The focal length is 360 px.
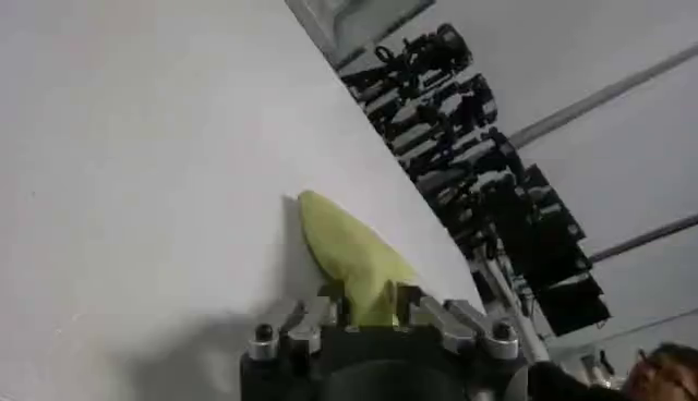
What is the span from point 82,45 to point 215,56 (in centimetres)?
11.2

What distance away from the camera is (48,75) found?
14.1 cm

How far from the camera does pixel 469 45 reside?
1610 mm

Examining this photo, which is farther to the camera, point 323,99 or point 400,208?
point 400,208

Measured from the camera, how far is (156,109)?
18.5 centimetres

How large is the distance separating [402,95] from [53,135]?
1085mm

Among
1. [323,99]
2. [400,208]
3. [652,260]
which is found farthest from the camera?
[652,260]

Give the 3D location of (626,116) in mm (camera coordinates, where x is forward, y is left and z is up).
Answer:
(1891, -1465, 472)

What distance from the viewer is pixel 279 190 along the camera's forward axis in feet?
0.844

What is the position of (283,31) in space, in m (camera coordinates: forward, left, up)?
(0.446, 0.084, 0.217)

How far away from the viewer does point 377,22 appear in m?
0.939

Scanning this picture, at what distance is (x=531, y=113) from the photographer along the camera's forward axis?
6.113ft

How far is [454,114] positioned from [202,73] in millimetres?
1262

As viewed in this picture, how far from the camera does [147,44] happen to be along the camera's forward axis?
0.204 meters

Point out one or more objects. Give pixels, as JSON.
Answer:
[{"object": "green fabric", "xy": [347, 245]}]

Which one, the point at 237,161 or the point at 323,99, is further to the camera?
the point at 323,99

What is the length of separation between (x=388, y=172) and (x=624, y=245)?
9.038 feet

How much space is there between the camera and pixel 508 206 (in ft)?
5.353
